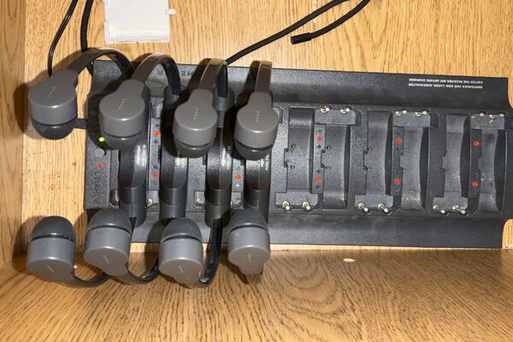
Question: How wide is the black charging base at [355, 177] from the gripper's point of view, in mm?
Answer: about 180 mm

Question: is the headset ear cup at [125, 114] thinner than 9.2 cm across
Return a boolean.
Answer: true

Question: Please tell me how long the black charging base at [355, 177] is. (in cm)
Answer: about 45.5 cm

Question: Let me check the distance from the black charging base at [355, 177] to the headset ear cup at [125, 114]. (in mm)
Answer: about 330 mm

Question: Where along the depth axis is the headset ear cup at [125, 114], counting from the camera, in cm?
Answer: about 64.2 cm

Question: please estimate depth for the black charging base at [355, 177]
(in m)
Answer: about 0.897 m

